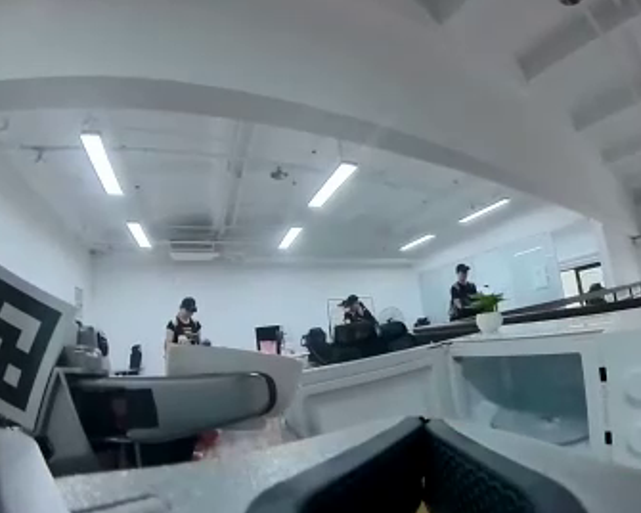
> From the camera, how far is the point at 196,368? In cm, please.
18.0 cm
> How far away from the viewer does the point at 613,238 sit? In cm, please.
315.3 cm
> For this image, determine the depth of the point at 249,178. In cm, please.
457.6 cm
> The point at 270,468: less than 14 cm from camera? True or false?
true
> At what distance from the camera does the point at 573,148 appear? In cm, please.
271.9 cm
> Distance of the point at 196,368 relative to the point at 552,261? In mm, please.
5403 mm
